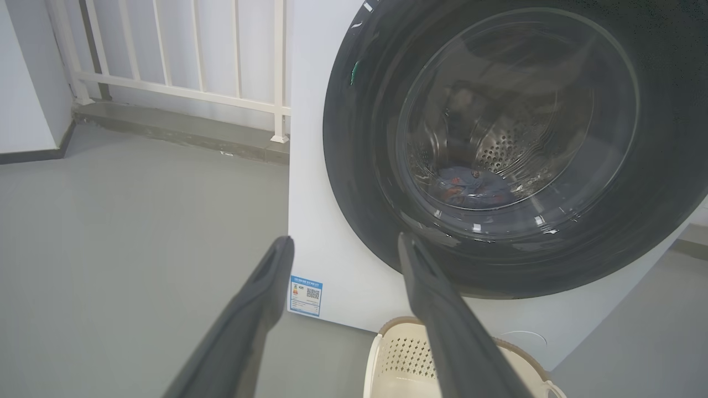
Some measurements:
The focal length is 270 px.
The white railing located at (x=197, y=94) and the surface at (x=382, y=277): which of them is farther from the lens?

Ranking the white railing located at (x=197, y=94) and the surface at (x=382, y=277) by depth, the farther comes out as the white railing located at (x=197, y=94).

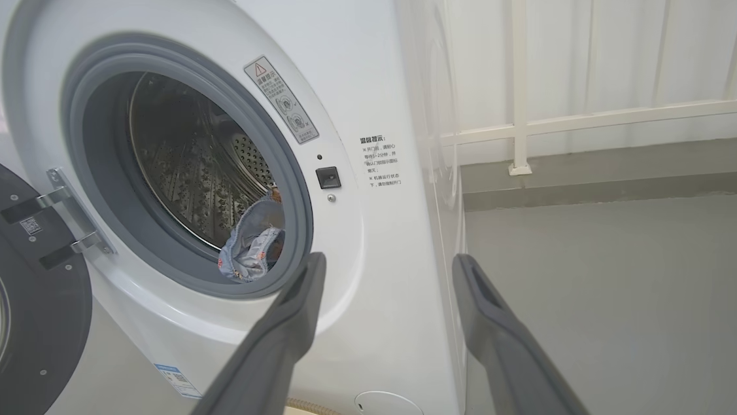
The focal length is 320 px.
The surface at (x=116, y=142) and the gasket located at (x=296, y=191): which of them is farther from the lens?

Ranking the surface at (x=116, y=142) and the gasket located at (x=296, y=191) by depth, the farther comes out as the surface at (x=116, y=142).

